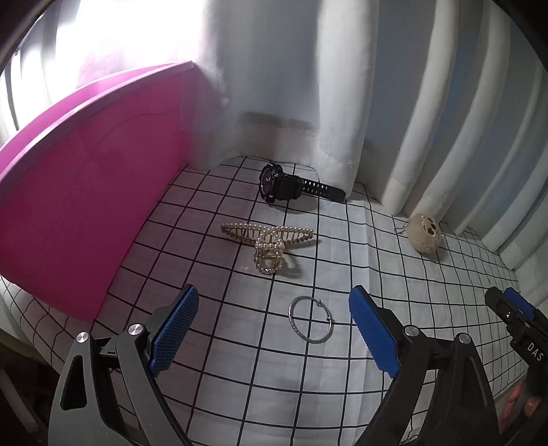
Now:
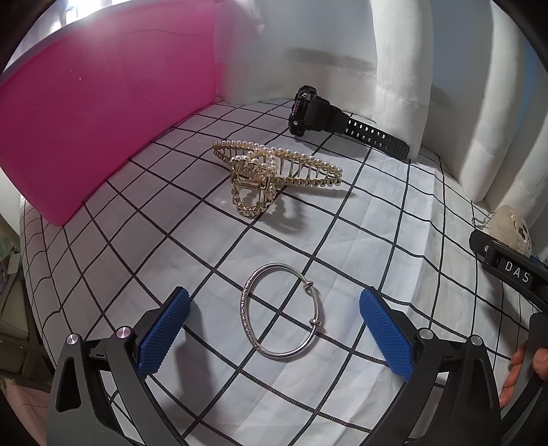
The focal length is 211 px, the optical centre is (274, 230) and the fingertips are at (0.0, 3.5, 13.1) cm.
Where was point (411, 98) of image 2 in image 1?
[347, 162]
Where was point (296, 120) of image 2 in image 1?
[271, 194]
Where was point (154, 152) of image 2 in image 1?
[156, 232]
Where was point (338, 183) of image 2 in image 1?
[311, 237]
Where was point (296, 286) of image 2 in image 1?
[312, 304]
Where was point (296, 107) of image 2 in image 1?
[270, 184]
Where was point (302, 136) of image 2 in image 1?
[274, 202]
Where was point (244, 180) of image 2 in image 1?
[266, 255]
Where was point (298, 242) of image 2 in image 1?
[302, 281]
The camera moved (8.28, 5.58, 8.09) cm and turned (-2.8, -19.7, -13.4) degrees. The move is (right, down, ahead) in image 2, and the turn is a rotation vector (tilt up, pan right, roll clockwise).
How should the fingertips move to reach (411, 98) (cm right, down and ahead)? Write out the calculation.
Same point in image 1: (347, 162)
Lens distortion: too large to triangulate
Depth ~ 14.3 cm
Right of the camera ~ 13.5 cm
Down from the camera ~ -12.9 cm
Offset = (right, down, depth) - fingertips = (13.5, -12.9, 14.3) - (0.0, 3.5, 13.1) = (13.5, -16.4, 1.2) cm
Between the fingers? no
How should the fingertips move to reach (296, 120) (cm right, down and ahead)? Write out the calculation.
Same point in image 1: (271, 194)
Lens distortion: too large to triangulate
Depth ~ 18.3 cm
Right of the camera ~ 2.2 cm
Down from the camera ~ -10.5 cm
Offset = (right, down, depth) - fingertips = (2.2, -10.5, 18.3) - (0.0, 3.5, 13.1) = (2.2, -14.0, 5.2) cm
Between the fingers? no
